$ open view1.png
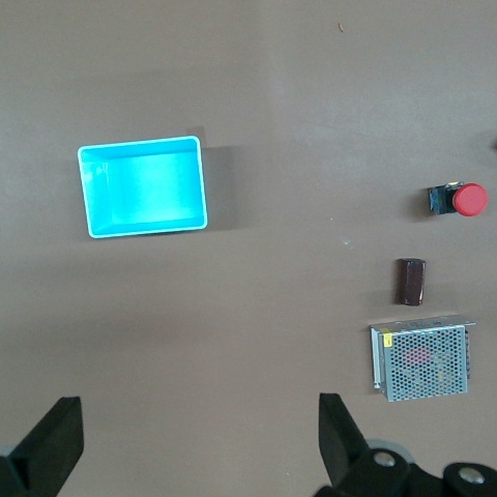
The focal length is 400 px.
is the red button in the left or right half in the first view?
right
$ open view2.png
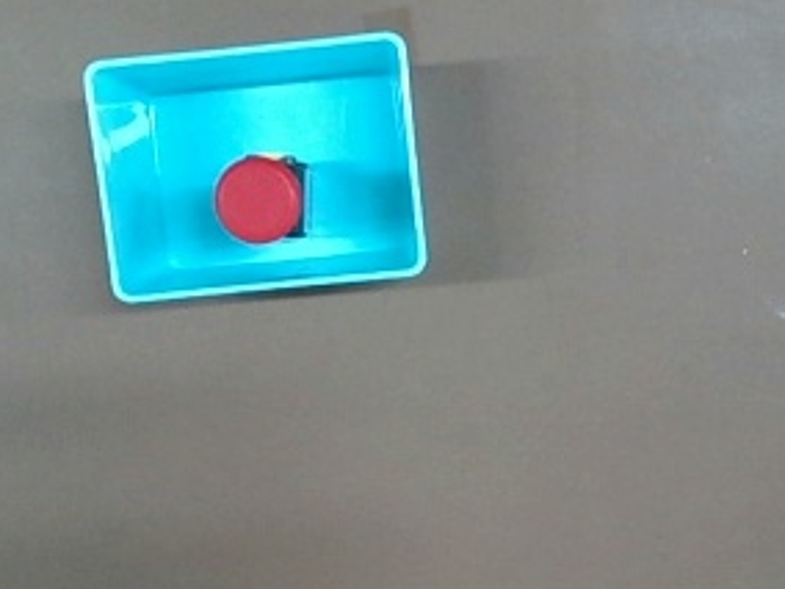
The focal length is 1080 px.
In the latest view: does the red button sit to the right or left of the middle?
left
